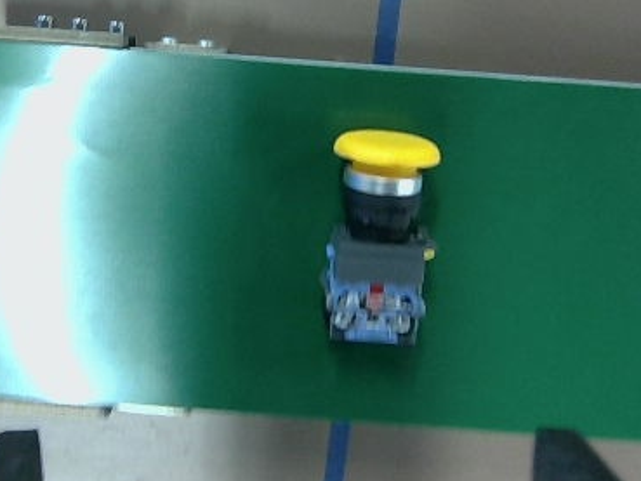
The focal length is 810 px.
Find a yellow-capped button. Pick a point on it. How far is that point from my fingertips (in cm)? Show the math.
Where the fingertips would meet: pixel (294, 444), depth: about 16.0 cm
Yellow-capped button: pixel (395, 153), depth: about 30.8 cm
Ahead = object depth - fingertip depth = 30.8 - 16.0 = 14.8 cm
Right of the fingertips: about 5.0 cm
Down from the fingertips: about -5.8 cm
Straight-line distance = sqrt(ahead^2 + right^2 + down^2) = sqrt(14.8^2 + 5.0^2 + (-5.8)^2) = 16.7 cm
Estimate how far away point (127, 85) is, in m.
0.321
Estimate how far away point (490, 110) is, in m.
0.321
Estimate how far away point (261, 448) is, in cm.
41.7
